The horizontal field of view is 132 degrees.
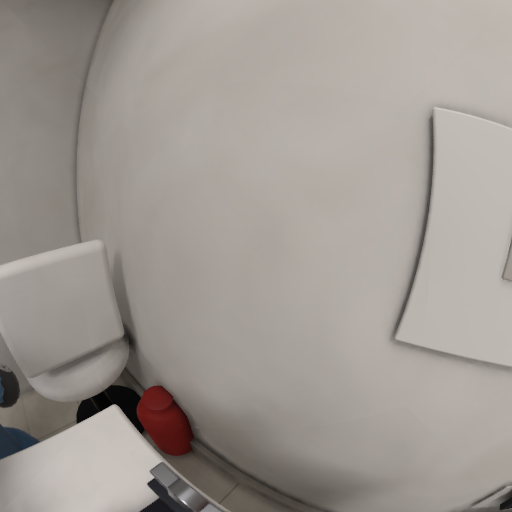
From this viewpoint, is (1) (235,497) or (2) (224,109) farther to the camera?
(1) (235,497)

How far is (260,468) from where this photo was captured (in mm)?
499

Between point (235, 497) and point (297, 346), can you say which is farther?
point (235, 497)

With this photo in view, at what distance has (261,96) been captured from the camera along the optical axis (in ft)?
0.782

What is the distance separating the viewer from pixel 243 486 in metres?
0.566

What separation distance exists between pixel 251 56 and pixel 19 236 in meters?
1.287

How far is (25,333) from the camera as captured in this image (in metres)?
0.323

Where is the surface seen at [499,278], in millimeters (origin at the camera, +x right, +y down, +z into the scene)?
(240, 22, 122)

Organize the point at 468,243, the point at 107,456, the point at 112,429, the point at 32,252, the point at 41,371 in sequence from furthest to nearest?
the point at 32,252 → the point at 41,371 → the point at 112,429 → the point at 107,456 → the point at 468,243

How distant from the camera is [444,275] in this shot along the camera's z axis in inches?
6.33

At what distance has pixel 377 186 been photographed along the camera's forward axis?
195 mm

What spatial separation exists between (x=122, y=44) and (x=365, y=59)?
85.4 centimetres

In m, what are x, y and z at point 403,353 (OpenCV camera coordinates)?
(0.180, 0.119, 0.210)

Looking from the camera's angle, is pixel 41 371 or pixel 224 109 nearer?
pixel 224 109

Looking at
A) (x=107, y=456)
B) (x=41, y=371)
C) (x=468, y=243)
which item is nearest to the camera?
(x=468, y=243)

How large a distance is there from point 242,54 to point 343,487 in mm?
942

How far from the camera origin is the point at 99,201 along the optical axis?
65.4cm

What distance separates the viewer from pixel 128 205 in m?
0.503

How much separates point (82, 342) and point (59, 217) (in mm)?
803

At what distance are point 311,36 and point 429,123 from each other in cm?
18.0

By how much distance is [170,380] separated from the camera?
0.634 metres

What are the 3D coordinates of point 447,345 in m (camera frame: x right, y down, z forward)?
(0.210, 0.098, 0.165)

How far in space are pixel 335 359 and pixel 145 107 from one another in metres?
0.617
